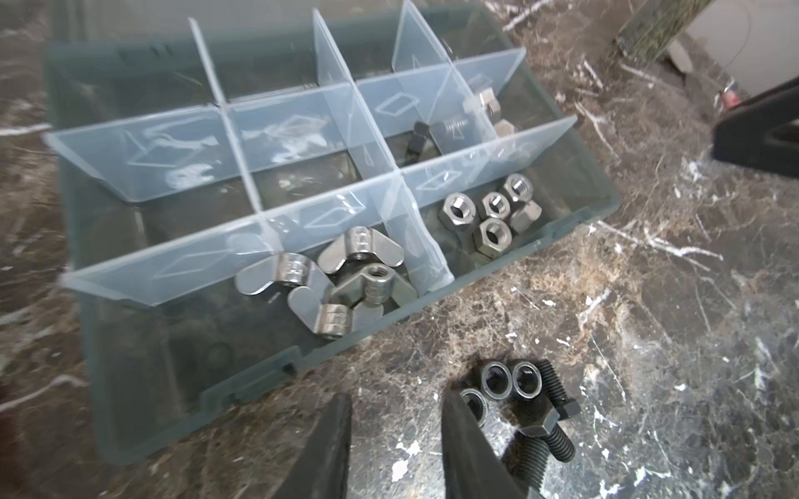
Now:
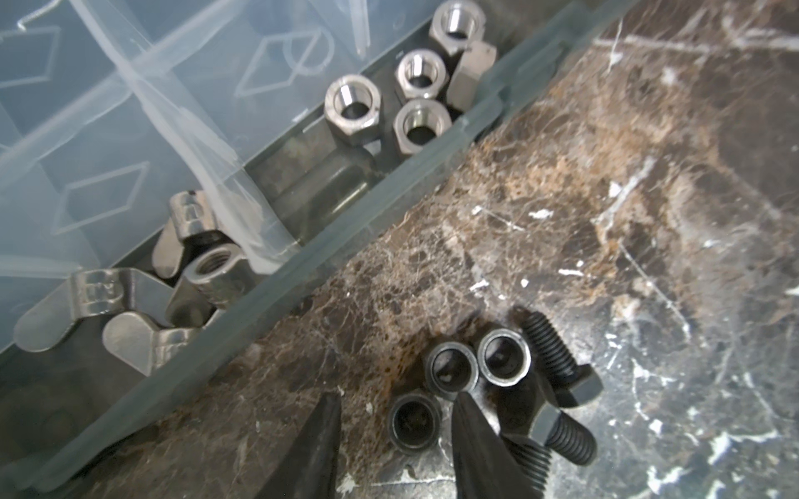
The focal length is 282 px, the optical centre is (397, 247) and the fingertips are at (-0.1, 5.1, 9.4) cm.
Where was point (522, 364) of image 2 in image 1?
[537, 386]
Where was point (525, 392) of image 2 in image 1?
[538, 403]
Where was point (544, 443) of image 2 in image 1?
[547, 436]
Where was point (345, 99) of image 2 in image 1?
[455, 204]
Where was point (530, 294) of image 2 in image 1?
[539, 349]
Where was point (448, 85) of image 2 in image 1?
[511, 216]
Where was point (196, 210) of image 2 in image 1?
[366, 238]
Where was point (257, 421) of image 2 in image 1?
[360, 387]
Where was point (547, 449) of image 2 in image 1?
[547, 443]
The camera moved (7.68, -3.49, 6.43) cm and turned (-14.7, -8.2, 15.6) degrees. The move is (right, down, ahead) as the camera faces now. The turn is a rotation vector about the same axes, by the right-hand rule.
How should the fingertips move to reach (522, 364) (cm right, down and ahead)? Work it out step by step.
Same point in image 1: (537, 386)
Lens distortion: small
Without the rotation = (537, 386) rotated by (14.7, 8.2, -15.6) degrees = (603, 266)
Shift in y = 266 - 364 = -98 px
Pixels from centre = 266 - 247 = 19 px
Depth = (focal length * move down - pixels from centre * move ahead) / shift = (282 * (-3.49) - 19 * 6.43) / (-98) = (-984.18 - 122.17) / (-98) = -1106.35 / (-98) = 11.3 cm
Right of the camera ~ 5.0 cm
Down from the camera ~ 4.4 cm
Offset = (right, down, depth) - fingertips = (5.0, 4.4, 11.3) - (-0.1, 5.1, 9.4) = (5.1, -0.7, 1.9) cm
Would closing now pinch that exact spot? no
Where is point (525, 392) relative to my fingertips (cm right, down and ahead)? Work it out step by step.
Same point in image 1: (538, 403)
Lens distortion: small
Without the rotation = (538, 403) rotated by (14.7, 8.2, -15.6) degrees = (606, 282)
Shift in y = 282 - 392 = -110 px
Pixels from centre = 282 - 247 = 35 px
Depth = (focal length * move down - pixels from centre * move ahead) / shift = (282 * (-3.49) - 35 * 6.43) / (-110) = (-984.18 - 225.05) / (-110) = -1209.23 / (-110) = 11.0 cm
Right of the camera ~ 5.0 cm
Down from the camera ~ 5.3 cm
Offset = (right, down, depth) - fingertips = (5.0, 5.3, 11.0) - (-0.1, 5.1, 9.4) = (5.1, 0.2, 1.6) cm
Would closing now pinch that exact spot? no
